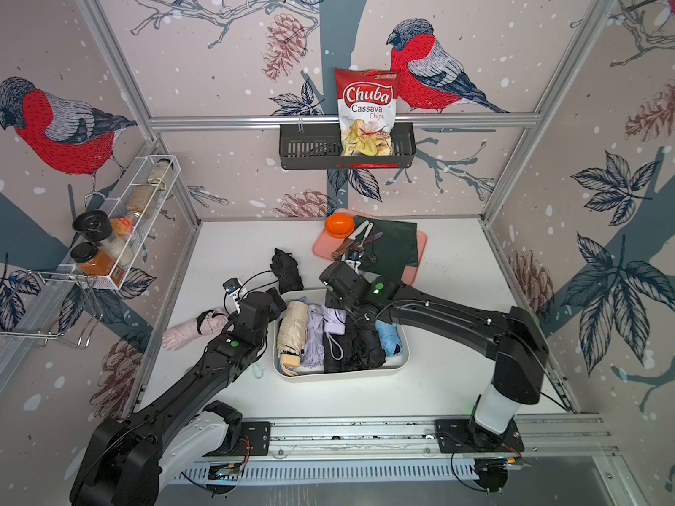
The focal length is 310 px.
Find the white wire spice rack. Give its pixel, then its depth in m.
(133, 211), 0.762 m
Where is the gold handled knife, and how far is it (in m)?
(348, 241), 1.156 m
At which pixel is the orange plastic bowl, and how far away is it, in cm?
(338, 225), 114.3 cm
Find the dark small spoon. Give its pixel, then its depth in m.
(372, 258), 1.080 m
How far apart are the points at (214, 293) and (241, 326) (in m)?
0.124
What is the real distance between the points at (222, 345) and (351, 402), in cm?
40.1
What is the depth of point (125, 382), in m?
0.855
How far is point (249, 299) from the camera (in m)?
0.645
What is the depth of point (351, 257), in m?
0.744
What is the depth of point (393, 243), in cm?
113.6
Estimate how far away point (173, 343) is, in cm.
85.8
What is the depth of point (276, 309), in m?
0.660
